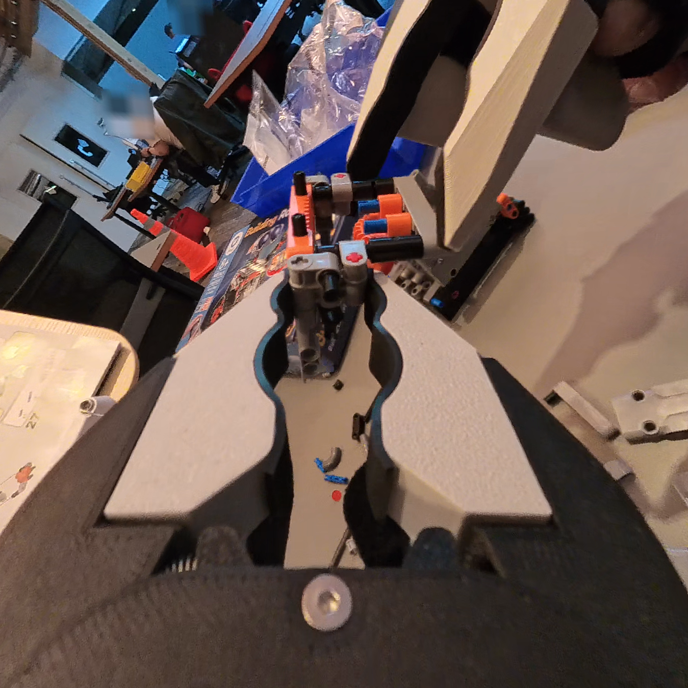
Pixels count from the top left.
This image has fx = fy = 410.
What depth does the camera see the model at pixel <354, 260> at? approx. 0.118 m
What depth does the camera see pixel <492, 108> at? approx. 0.105 m
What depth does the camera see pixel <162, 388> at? approx. 0.085 m
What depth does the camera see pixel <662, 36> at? approx. 0.113 m
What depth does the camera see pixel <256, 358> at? approx. 0.093 m
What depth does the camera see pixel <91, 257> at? approx. 1.194 m
